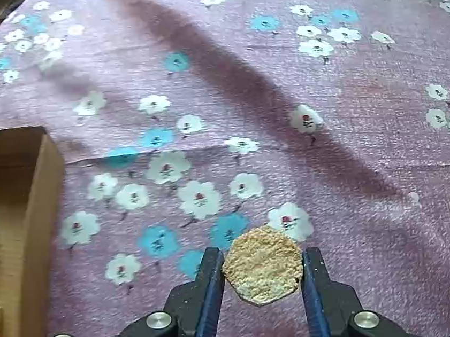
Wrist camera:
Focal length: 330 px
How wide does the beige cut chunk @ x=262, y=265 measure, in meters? 0.028m
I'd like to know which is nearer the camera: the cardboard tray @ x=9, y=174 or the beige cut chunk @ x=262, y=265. the beige cut chunk
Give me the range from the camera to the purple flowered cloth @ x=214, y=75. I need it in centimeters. 23.1cm
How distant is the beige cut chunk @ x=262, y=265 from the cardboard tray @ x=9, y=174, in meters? 0.202m
